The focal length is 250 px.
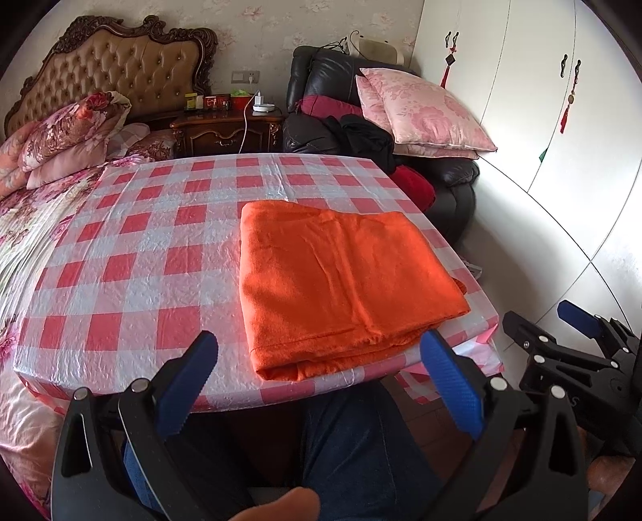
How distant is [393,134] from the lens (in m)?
0.830

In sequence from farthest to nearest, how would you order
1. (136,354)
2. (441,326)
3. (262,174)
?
1. (262,174)
2. (441,326)
3. (136,354)

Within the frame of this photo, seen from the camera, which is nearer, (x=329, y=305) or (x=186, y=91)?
(x=329, y=305)

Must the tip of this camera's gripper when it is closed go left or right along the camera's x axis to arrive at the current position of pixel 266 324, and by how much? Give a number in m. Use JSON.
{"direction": "left", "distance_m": 0.051}

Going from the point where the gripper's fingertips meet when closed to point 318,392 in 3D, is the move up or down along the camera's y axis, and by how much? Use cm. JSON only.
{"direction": "down", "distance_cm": 9.6}

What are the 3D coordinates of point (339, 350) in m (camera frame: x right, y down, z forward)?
(0.018, 0.080, 0.220)

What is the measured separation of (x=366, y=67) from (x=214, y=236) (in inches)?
46.72

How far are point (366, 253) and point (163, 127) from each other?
145.5cm

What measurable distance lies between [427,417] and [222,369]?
2.810ft

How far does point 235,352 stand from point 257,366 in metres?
0.030

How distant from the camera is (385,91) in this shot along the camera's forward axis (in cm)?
84.5

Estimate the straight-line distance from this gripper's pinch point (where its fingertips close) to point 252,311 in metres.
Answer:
0.123

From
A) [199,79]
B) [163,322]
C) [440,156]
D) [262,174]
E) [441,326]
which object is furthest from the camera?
[199,79]

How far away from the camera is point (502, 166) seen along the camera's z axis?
2.707 feet

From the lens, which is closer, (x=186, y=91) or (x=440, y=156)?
(x=440, y=156)

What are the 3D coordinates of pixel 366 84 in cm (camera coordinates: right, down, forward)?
(22.3, -86.1, 93.9)

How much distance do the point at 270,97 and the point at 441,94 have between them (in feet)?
3.285

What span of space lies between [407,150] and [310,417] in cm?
88.6

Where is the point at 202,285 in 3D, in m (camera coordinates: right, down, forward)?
(-0.132, 0.025, 0.254)

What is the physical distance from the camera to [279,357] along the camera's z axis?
0.206 metres

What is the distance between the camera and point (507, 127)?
74.3 centimetres

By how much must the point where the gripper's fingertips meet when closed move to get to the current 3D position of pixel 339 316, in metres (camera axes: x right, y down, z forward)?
(0.019, 0.019, 0.116)

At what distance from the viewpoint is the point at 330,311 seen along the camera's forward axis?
0.819 feet

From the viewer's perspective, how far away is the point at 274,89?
121.8 cm

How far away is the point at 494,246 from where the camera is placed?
0.939m

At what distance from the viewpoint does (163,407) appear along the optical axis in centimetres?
5.6
